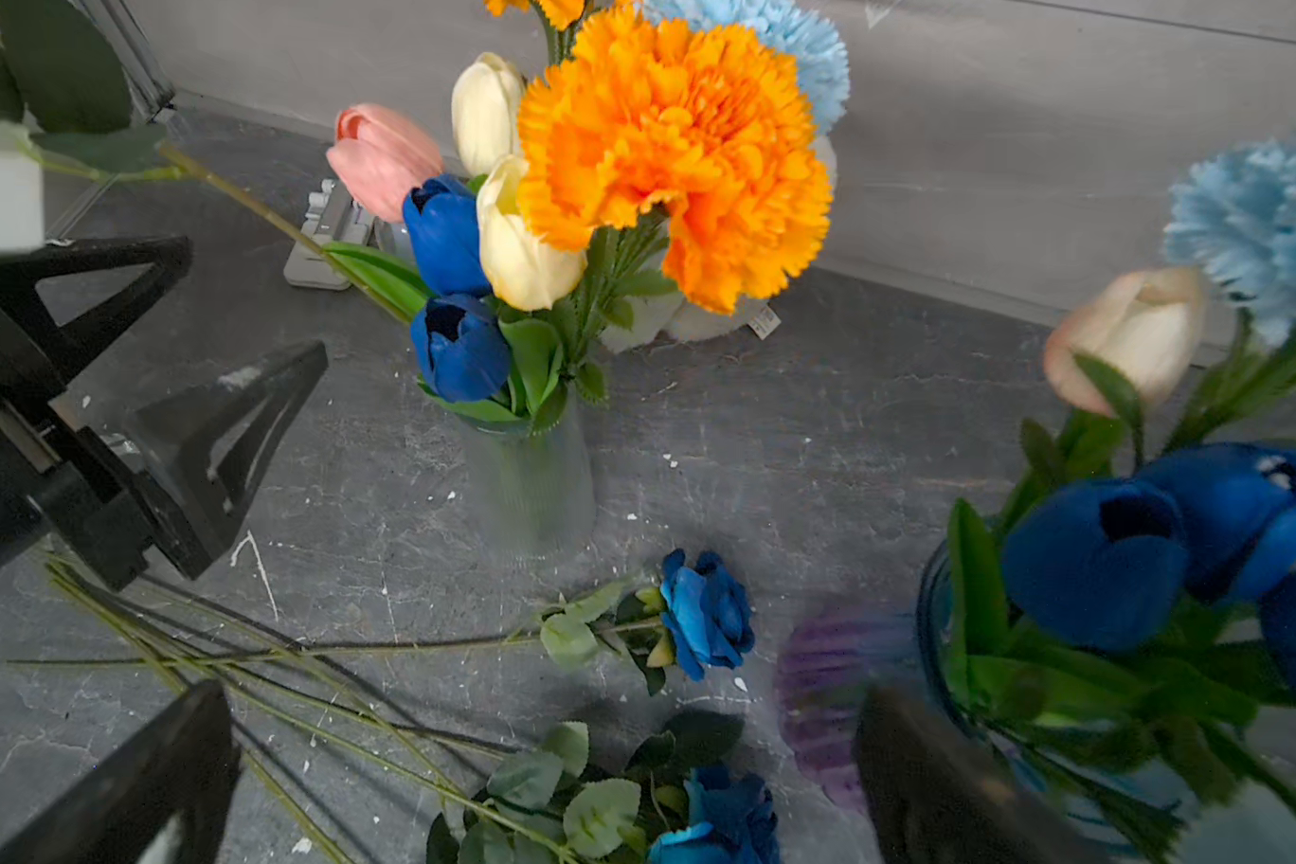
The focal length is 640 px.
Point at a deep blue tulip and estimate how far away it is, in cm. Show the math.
Location: (1093, 555)
Opposite edges: (1077, 645), (1110, 480)
Span in the image = √((1110 − 1077)² + (645 − 480)²) = 168 px
Real span ≈ 4.3 cm
Distance = focal length × real span ÷ span in the image = 640 × 4.3 ÷ 168 = 16.4 cm
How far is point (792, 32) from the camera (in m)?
0.185
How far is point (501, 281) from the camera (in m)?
0.192
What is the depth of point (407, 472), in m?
0.498
